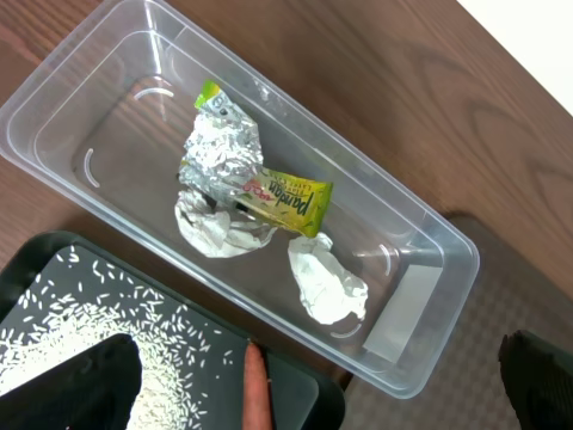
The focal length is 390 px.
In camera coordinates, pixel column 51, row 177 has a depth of 23.0 centimetres.
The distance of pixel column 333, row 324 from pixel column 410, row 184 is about 16.4 centimetres.
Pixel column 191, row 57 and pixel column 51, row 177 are 12.6 centimetres apart.
